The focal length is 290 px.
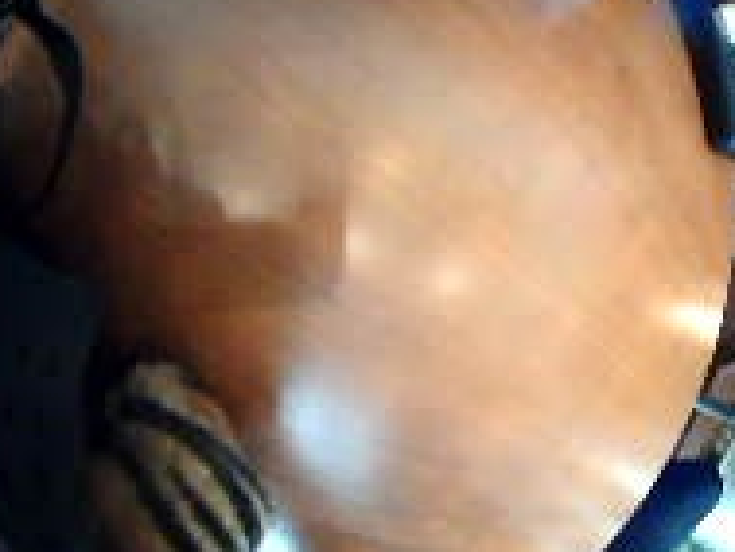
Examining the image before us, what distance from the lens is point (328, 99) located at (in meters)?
0.071

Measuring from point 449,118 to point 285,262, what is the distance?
5.9 cm

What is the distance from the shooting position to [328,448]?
0.085 metres

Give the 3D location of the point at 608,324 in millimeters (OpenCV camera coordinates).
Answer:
(97, 22, 93)

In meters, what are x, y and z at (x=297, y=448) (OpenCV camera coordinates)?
(-0.024, 0.052, 0.083)

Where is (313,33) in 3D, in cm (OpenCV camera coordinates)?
(-2.0, -6.6, 6.7)

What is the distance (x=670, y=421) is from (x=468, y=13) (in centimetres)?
25.8

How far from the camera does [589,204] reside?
84 mm

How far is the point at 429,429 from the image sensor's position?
3.45 inches

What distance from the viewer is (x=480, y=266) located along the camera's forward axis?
0.082m

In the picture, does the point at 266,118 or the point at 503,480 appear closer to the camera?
the point at 266,118

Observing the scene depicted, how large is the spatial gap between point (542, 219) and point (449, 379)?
6.0 centimetres

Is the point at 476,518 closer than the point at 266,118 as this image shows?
No

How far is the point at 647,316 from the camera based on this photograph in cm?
9.6

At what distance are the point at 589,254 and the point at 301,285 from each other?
98 mm

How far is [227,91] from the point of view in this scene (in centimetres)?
6.8

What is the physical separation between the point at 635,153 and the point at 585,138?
1.33 inches

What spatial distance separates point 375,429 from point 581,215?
0.332 feet

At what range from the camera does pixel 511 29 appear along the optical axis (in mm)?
72

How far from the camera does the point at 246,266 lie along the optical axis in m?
0.075
